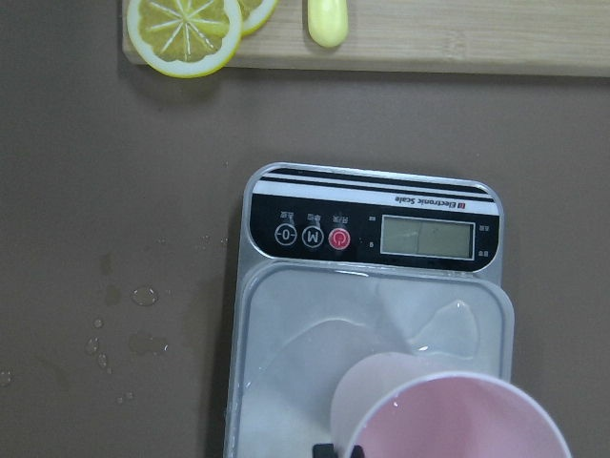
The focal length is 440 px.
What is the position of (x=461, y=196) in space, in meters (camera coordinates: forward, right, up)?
(0.250, 0.088, 0.020)

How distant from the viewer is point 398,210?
0.245 m

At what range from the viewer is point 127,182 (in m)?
0.247

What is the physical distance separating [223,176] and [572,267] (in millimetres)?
225

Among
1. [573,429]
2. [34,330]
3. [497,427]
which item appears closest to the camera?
[497,427]

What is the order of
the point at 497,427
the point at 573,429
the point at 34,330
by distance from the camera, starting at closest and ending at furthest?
the point at 497,427 < the point at 34,330 < the point at 573,429

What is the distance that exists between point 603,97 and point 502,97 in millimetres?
72

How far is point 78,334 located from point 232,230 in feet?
0.328

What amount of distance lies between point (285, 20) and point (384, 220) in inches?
4.83

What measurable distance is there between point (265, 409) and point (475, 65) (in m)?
0.226

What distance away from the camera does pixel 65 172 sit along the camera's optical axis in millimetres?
243

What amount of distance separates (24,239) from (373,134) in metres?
0.204

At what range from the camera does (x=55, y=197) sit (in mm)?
242

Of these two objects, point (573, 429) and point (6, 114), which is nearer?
point (6, 114)

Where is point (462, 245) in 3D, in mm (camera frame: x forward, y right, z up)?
(249, 88, -8)

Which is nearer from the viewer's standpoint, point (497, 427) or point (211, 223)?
point (497, 427)

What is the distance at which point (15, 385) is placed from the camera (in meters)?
0.236

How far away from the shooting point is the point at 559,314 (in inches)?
10.97

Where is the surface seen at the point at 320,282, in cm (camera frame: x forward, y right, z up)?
(22.1, 0.8, -2.6)

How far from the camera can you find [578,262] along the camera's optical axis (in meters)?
0.281

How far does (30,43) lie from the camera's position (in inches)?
9.55

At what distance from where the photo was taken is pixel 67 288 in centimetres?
24.1

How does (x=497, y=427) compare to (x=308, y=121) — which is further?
(x=308, y=121)
